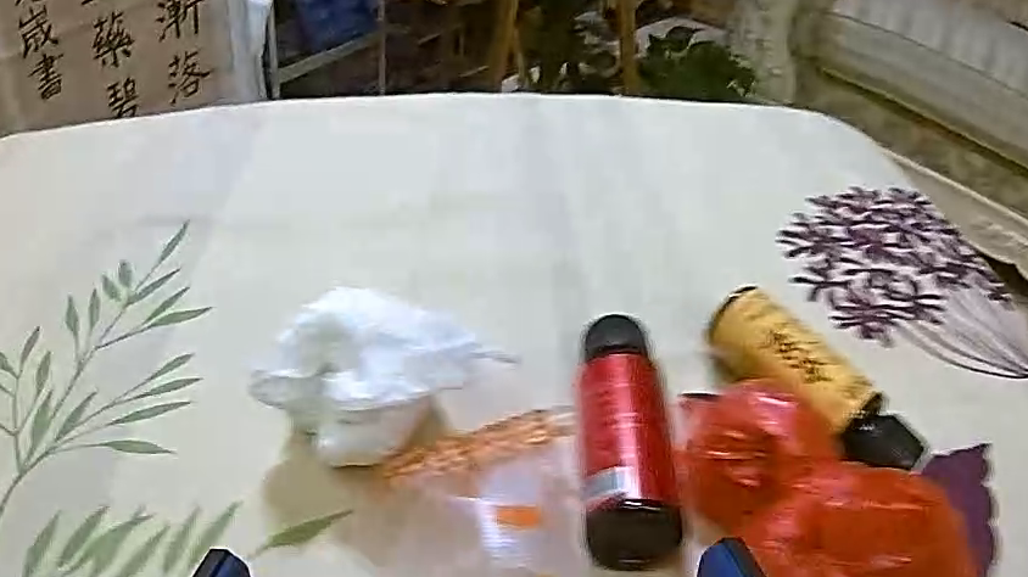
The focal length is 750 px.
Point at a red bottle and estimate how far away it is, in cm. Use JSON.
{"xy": [635, 521], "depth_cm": 15.4}
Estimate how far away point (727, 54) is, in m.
1.315
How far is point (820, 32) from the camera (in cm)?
127.8
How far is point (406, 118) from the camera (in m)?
0.331
